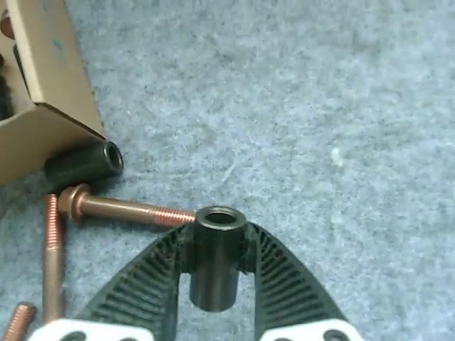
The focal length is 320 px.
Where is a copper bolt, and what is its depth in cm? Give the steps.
Location: (129, 207)
Edges: (58, 200), (191, 211)
Apparent size = √((191 - 58)² + (211 - 200)²) = 133 px
Physical size ≈ 6.5 cm
Distance = focal length × physical size / apparent size = 320 × 6.5 / 133 = 15.6 cm
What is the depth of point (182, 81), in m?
0.178
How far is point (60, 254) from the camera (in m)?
0.162
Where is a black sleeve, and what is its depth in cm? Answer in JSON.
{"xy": [215, 266], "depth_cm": 10.6}
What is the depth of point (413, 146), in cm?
15.5
